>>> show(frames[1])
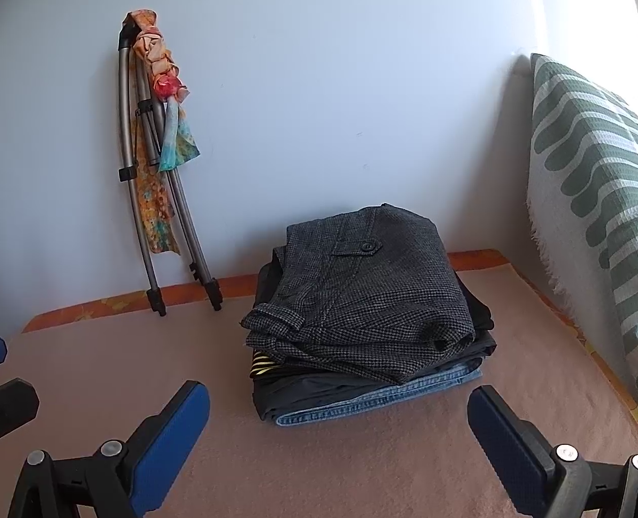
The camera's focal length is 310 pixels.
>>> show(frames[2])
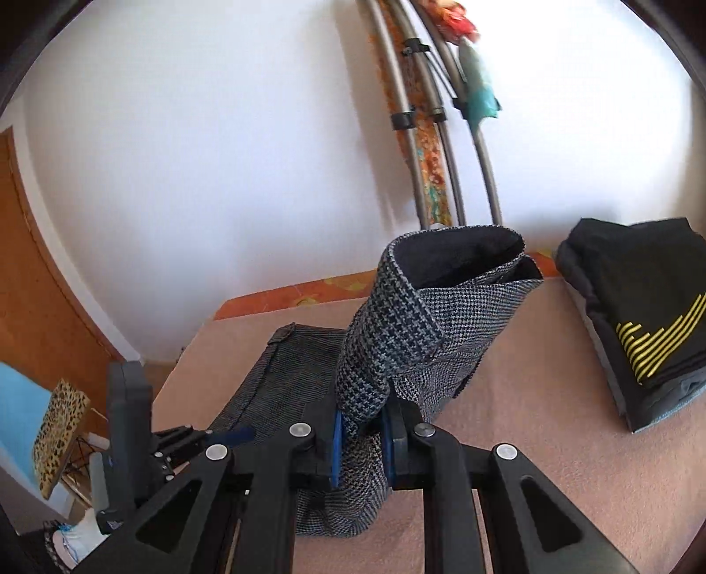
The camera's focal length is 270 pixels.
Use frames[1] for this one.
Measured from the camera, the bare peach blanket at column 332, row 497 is 20.8 centimetres away.
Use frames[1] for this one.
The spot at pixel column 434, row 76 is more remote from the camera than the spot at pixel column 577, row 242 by 8.0 centimetres.
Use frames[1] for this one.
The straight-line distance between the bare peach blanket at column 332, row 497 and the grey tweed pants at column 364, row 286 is 20.3 centimetres.
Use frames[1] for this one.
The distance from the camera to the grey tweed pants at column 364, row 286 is 30.3 centimetres.
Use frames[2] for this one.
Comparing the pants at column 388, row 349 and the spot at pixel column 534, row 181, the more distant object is the spot at pixel column 534, row 181.
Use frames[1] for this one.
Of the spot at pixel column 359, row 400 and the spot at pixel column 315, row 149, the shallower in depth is the spot at pixel column 359, row 400.
